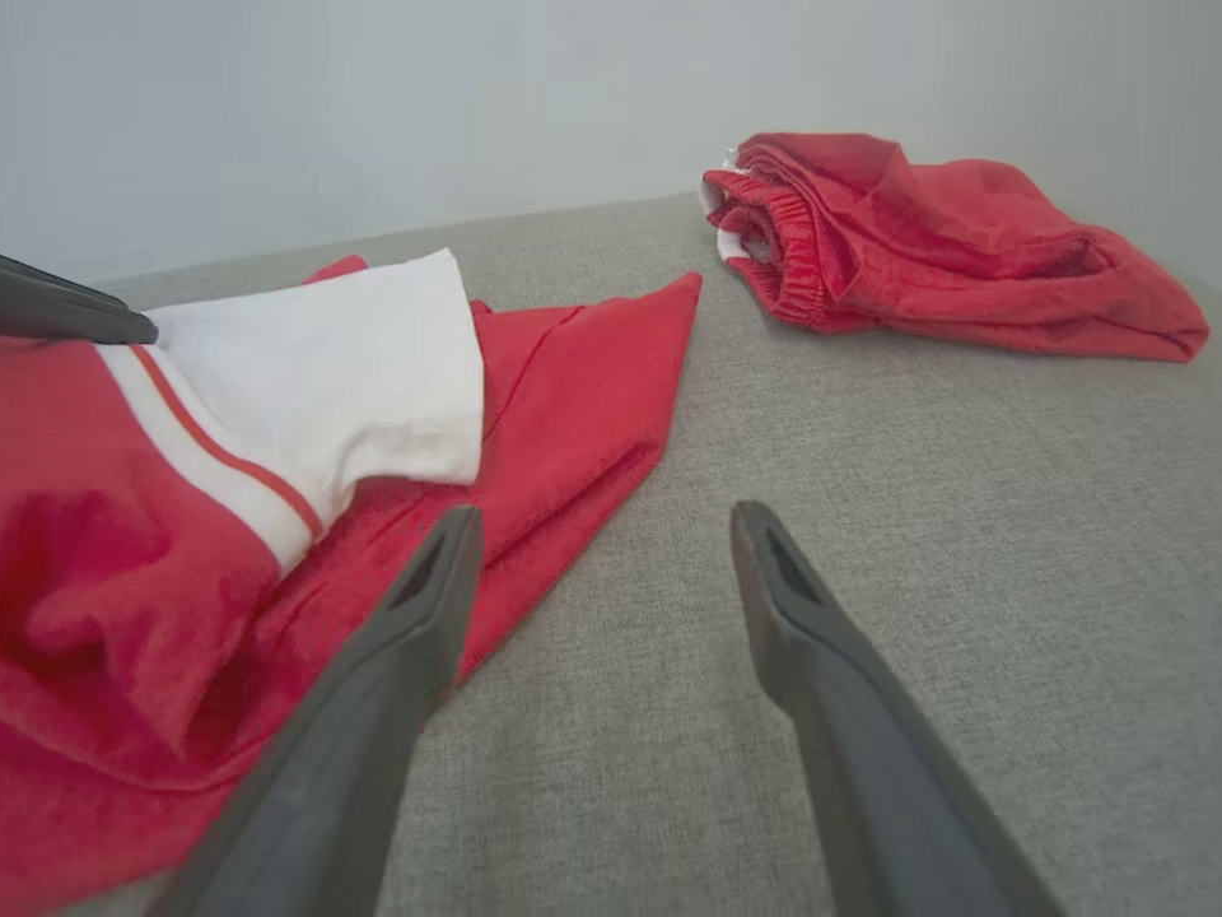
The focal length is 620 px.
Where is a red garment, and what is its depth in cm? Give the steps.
Location: (873, 240)
Edge pixels: (710, 221), (1154, 262)
Apparent size = √((1154 − 710)² + (262 − 221)²) = 446 px
Real size ≈ 16.5 cm
Distance from the camera = focal length × real size / apparent size = 620 × 16.5 / 446 = 22.9 cm
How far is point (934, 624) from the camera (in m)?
0.149
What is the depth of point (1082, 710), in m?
0.133
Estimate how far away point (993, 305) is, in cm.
20.6
